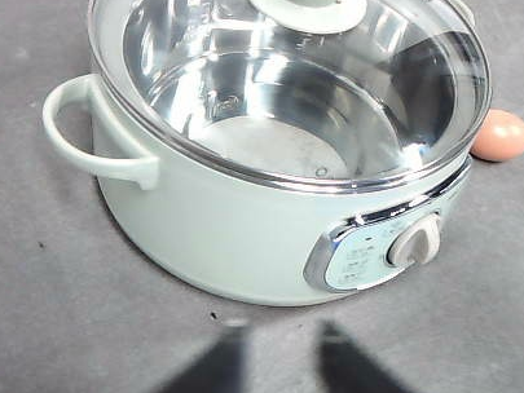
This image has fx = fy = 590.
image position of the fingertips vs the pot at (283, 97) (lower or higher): lower
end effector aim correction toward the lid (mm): right 9 and up 29
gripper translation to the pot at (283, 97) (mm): right 0, up 1 and forward 358
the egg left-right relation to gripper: right
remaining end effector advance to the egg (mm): 378
